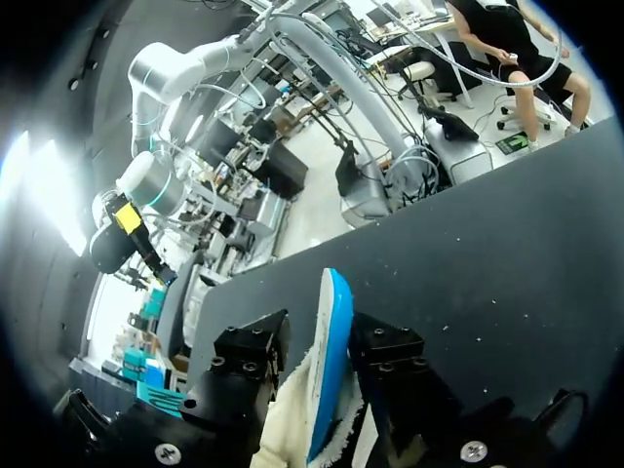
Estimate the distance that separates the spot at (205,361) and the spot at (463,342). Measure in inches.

20.1

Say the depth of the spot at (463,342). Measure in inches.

4.5

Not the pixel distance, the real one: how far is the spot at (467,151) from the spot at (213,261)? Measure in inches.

137.5

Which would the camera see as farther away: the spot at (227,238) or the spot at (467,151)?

spot at (227,238)

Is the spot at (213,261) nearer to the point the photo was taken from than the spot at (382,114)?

No

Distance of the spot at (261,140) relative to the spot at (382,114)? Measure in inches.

142.3

